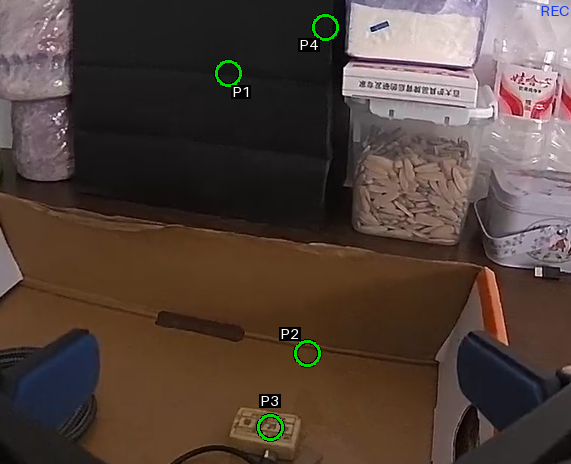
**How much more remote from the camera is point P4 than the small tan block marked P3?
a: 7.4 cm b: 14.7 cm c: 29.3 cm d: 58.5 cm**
b

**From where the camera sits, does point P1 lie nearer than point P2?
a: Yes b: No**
b

